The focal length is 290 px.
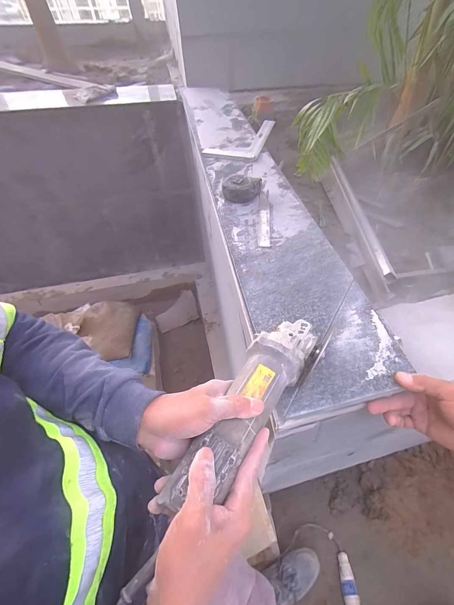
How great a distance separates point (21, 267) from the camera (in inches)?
73.67

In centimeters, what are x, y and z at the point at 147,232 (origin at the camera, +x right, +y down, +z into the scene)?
(-46.7, -43.0, 178.8)

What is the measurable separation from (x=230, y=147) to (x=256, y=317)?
67.5 centimetres

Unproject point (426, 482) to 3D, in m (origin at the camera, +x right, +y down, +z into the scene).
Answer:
(0.909, 0.810, 1.218)

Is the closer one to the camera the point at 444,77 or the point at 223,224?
the point at 223,224

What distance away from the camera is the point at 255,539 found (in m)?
0.824

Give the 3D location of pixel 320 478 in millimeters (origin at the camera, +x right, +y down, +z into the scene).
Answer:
(418, 766, 1222)

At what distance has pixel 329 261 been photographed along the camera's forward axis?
552 mm

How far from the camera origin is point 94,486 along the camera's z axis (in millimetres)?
288

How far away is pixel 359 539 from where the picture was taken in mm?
1095

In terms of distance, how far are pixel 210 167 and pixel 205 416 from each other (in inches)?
29.58

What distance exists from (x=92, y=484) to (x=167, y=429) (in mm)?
83

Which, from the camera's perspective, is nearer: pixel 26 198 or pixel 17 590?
pixel 17 590

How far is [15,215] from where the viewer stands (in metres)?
1.609

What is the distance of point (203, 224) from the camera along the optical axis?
1745mm

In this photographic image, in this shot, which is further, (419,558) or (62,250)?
(62,250)

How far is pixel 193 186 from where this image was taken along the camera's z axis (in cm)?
157.7

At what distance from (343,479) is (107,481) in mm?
1253

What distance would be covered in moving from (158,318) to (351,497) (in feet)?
4.964

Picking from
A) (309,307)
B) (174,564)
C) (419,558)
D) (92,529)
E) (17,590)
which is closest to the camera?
(17,590)

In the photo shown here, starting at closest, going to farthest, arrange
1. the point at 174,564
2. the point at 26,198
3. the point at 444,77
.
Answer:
the point at 174,564 < the point at 444,77 < the point at 26,198

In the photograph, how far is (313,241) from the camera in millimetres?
594

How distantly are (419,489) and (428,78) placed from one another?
1.547 meters
